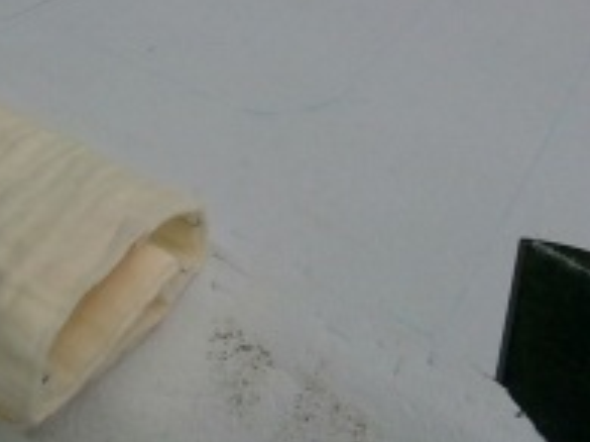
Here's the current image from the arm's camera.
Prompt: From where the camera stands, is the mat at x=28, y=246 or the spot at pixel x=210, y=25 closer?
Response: The mat at x=28, y=246 is nearer.

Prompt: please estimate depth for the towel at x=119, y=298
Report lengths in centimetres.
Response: The camera is 15.8 centimetres from the towel at x=119, y=298.

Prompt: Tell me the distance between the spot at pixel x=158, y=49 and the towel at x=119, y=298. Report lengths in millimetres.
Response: About 139 millimetres apart.

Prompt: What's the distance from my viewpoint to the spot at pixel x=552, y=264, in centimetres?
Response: That's 9.6 centimetres.

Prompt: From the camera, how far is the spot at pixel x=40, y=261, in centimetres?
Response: It's 14.7 centimetres away.

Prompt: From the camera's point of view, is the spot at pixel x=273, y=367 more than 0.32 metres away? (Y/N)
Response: N.

